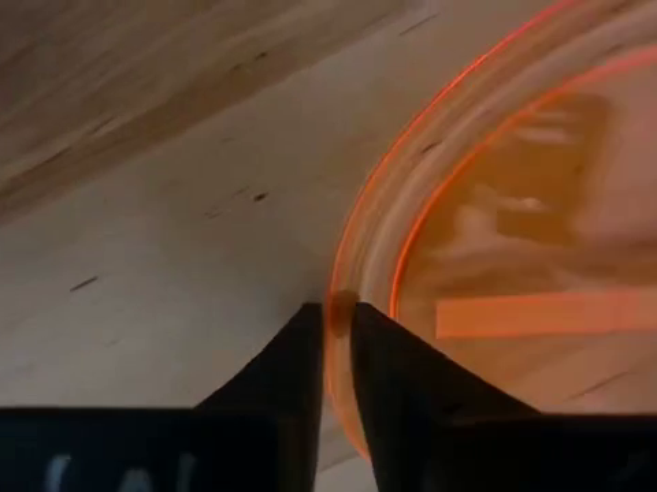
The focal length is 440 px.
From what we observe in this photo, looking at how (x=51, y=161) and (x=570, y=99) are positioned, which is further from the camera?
(x=570, y=99)

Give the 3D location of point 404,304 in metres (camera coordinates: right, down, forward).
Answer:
(0.019, 0.015, 0.116)

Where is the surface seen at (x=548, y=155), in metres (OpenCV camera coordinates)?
(0.051, -0.021, 0.107)

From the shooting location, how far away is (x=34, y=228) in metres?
0.08

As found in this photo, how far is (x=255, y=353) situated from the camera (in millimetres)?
109

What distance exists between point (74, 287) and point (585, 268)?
129mm

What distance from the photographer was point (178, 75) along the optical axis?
0.08m

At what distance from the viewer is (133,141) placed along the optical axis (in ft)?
0.26

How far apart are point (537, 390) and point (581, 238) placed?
0.05 m

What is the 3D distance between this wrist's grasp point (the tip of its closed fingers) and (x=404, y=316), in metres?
0.02

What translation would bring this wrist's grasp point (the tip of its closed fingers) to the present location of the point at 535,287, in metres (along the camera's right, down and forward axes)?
(0.053, -0.009, 0.015)

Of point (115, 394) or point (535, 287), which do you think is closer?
point (115, 394)

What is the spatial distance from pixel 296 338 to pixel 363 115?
4.5cm

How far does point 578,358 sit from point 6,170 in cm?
15.9

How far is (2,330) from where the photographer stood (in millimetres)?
89

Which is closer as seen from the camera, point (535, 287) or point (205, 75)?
point (205, 75)

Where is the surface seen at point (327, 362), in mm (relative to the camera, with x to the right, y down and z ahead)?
(0, 31, 118)

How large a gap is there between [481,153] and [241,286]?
62mm

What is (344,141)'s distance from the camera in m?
0.09

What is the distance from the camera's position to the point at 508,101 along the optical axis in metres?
0.10

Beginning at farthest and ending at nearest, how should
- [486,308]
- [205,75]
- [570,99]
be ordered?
[486,308] > [570,99] > [205,75]

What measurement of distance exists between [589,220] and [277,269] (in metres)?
0.08

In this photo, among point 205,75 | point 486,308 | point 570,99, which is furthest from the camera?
point 486,308

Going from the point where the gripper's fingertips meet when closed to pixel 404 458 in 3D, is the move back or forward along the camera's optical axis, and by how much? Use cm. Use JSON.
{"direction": "back", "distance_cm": 4.0}

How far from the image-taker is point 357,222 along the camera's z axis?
0.10 meters

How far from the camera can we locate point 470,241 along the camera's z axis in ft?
0.37

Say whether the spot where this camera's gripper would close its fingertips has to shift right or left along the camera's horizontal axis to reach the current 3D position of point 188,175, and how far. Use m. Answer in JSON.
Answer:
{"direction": "left", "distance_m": 0.031}
